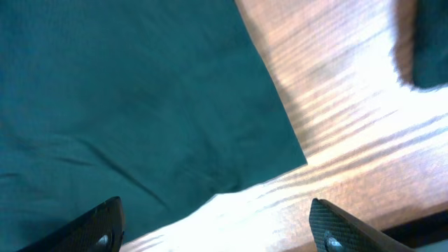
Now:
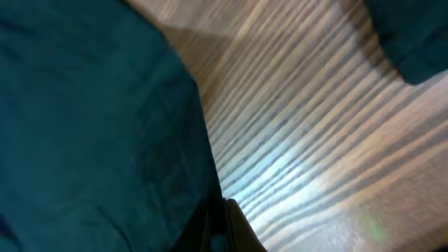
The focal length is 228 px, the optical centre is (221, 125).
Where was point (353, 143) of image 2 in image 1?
[357, 129]
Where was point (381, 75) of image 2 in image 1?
[398, 81]
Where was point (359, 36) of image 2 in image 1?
[396, 43]
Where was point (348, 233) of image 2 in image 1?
hidden
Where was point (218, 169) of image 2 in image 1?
hidden
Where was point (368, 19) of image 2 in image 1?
[407, 34]
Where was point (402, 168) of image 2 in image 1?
[382, 159]
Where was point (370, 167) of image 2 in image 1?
[361, 153]
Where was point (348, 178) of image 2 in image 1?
[342, 158]
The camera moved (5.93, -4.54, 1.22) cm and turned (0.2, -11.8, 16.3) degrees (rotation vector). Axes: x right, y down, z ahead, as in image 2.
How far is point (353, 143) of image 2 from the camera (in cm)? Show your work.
In image 1: (357, 129)
Lens distortion: small
Corrected for the turn = (357, 129) rotated by (-0.2, 11.8, -16.3) degrees = (425, 78)
Shift in x = 425 - 353 = 72 px
Pixels from centre = 425 - 221 = 204 px
Depth = (focal length × move right - pixels from centre × move ahead) / shift = (228 × 5.93 - 204 × 1.22) / 72 = (1352.04 - 248.88) / 72 = 1103.16 / 72 = 15.3 cm
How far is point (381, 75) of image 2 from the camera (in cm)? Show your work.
In image 1: (398, 81)
Lens distortion: small
Corrected for the turn = (398, 81) rotated by (-0.2, 11.8, -16.3) degrees = (462, 7)
Shift in x = 462 - 381 = 81 px
Pixels from centre = 462 - 221 = 241 px
Depth = (focal length × move right - pixels from centre × move ahead) / shift = (228 × 5.93 - 241 × 1.22) / 81 = (1352.04 - 294.02) / 81 = 1058.02 / 81 = 13.1 cm
